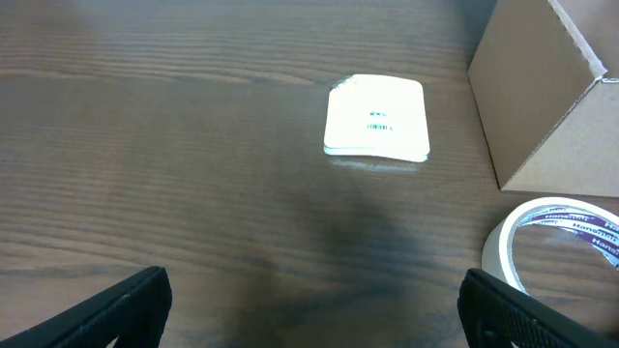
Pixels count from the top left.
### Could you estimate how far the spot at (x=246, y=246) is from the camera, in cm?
20.6 centimetres

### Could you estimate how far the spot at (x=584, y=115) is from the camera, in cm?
15.7 centimetres

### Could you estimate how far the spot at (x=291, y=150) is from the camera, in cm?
24.9 centimetres

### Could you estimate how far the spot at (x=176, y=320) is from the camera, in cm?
18.2 centimetres

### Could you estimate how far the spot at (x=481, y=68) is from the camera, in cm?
26.5 centimetres

